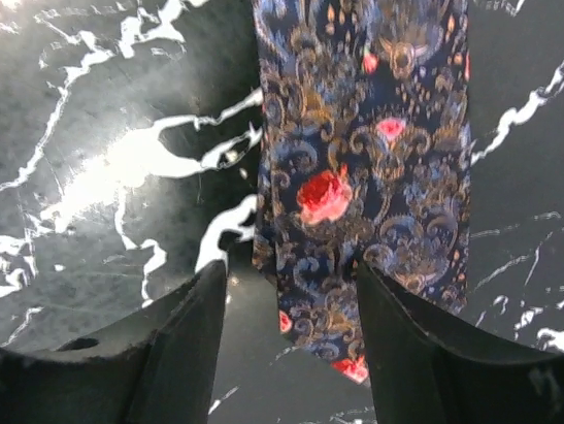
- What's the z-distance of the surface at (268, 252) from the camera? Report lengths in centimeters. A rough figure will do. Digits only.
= 15
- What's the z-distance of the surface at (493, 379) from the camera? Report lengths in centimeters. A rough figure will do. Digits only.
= 5
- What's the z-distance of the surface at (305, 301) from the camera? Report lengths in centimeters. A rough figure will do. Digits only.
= 15
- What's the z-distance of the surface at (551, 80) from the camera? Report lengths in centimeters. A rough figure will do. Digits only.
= 14
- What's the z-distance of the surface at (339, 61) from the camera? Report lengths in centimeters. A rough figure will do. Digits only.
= 13
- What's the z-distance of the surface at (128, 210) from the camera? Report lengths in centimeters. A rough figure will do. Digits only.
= 14
